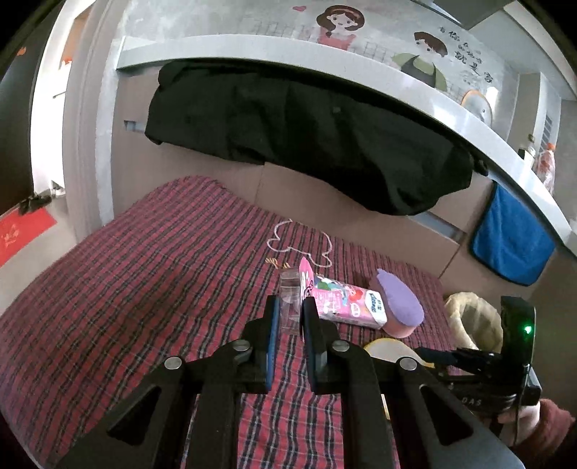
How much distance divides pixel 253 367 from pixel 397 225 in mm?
407

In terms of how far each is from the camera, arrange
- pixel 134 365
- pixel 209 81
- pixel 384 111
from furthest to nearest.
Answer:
pixel 209 81 > pixel 384 111 > pixel 134 365

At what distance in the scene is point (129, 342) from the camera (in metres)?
0.150

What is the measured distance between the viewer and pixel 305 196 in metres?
0.420

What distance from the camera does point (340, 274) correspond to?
1.101ft

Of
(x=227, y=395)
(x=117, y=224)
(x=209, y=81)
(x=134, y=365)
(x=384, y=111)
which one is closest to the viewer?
(x=227, y=395)

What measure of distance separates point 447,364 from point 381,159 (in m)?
0.307

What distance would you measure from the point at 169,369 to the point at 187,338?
0.476 ft

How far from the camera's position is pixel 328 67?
281mm

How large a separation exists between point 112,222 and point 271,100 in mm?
331

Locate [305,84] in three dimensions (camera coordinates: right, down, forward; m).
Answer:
(0.029, -0.259, 0.318)

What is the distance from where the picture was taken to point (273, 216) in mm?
427

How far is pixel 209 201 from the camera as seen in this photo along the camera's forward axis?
38.6 cm

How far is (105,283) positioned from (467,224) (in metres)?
0.613

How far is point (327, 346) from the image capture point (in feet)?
0.242

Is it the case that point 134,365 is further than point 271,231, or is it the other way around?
point 271,231

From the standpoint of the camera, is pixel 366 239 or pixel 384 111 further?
pixel 366 239

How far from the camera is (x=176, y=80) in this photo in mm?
331

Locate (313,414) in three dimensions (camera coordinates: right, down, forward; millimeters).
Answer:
(22, 157, 146)

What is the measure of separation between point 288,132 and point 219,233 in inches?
8.11

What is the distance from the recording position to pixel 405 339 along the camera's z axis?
0.249 meters

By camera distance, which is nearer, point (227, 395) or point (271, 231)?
point (227, 395)

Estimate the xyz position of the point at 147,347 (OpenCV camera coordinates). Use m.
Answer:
(-0.131, 0.102, 0.154)
